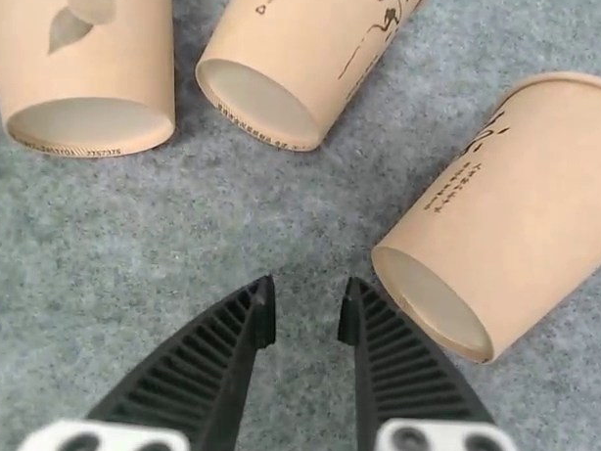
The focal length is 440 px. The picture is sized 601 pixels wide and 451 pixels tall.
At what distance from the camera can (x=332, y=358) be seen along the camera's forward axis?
16.3cm

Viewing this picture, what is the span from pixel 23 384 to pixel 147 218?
0.219 ft

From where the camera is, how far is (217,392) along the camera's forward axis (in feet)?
0.285

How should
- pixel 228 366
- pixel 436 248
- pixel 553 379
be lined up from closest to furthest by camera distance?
pixel 228 366 → pixel 436 248 → pixel 553 379

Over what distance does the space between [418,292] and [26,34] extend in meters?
0.147

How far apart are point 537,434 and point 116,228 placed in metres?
0.174

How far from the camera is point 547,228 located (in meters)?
0.133

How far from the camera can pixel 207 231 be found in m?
0.169

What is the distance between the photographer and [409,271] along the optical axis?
0.488ft

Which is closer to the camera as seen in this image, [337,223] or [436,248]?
[436,248]

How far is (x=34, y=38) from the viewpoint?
0.125 m

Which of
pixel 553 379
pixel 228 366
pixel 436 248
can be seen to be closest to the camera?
pixel 228 366

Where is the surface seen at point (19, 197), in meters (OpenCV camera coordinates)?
(-0.102, -0.010, 0.160)

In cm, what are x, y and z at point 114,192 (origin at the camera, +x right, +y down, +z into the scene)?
(-7.0, -1.3, 16.7)

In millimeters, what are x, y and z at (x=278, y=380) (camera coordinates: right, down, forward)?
(-8, 54, 157)

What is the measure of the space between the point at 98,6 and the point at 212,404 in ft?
0.372

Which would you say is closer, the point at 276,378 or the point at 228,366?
the point at 228,366

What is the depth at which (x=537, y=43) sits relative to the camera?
232 mm

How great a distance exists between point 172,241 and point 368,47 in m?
0.099

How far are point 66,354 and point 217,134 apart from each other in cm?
9.8

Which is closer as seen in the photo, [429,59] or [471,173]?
[471,173]

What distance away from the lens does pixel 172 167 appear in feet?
0.573

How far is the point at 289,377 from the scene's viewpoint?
0.158 metres
